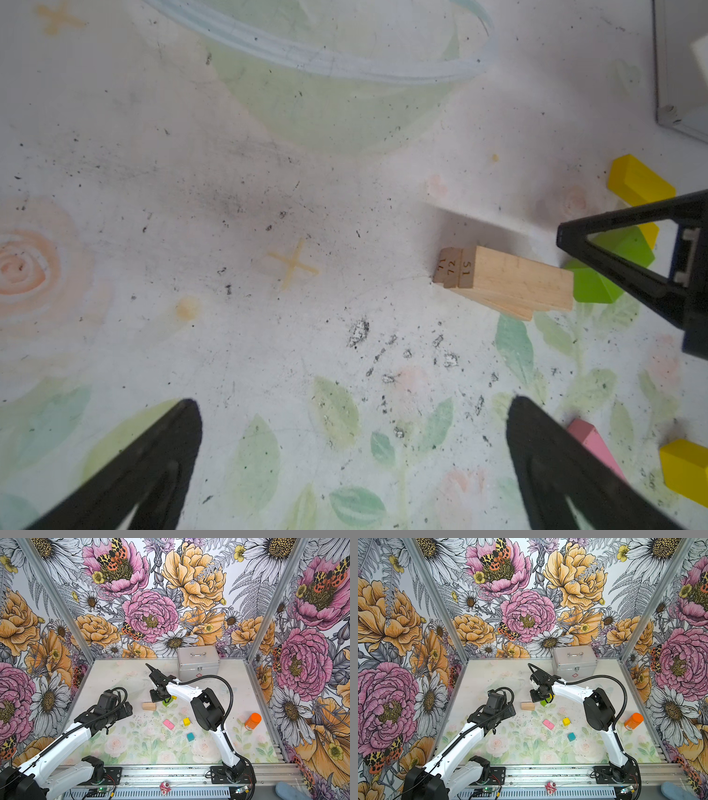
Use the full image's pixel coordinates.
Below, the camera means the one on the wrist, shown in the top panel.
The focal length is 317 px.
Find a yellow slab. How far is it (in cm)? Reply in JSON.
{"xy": [638, 185], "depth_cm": 27.7}
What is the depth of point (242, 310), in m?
0.187
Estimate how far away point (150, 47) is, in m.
0.192
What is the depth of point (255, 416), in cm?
18.2
